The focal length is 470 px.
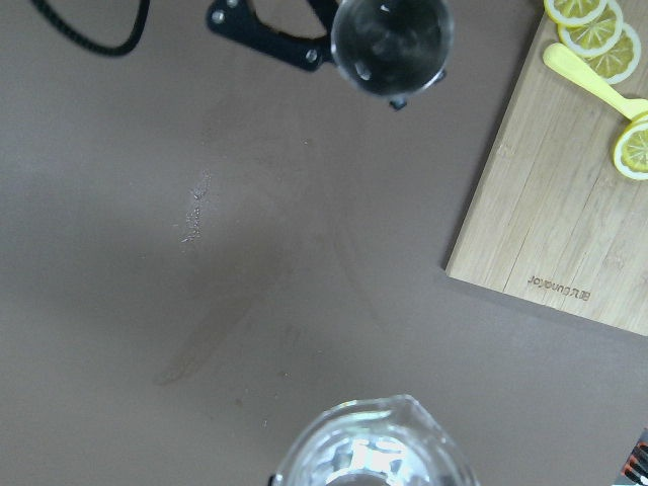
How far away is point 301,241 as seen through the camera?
0.525 metres

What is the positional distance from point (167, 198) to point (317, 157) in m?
0.173

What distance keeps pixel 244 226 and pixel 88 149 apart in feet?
0.616

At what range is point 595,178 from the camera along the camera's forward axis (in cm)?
48.0

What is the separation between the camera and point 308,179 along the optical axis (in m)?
0.509

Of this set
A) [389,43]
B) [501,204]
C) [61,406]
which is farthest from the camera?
[61,406]

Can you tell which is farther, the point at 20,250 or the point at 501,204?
the point at 20,250

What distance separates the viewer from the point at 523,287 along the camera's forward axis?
1.674 ft

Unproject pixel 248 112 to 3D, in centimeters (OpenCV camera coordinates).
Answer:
(-8.1, -13.6, 49.5)

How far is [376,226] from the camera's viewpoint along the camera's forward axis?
518mm

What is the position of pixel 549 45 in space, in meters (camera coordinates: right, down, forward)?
(0.216, -0.190, 0.451)

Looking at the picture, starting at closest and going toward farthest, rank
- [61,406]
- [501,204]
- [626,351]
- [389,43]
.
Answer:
[389,43]
[501,204]
[626,351]
[61,406]

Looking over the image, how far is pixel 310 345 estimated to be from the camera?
0.555 meters

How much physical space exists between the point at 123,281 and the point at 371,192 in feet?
0.998

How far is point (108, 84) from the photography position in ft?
1.618

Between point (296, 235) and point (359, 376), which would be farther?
point (359, 376)

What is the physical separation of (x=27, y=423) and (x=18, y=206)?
0.282 metres

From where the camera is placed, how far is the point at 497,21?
46.5 cm

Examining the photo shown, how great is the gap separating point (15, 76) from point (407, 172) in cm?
42.9

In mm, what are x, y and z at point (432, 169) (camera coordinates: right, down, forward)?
(115, -77, 502)

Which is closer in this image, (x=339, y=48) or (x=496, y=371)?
(x=339, y=48)

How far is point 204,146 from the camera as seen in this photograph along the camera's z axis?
0.505 metres

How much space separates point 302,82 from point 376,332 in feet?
0.955
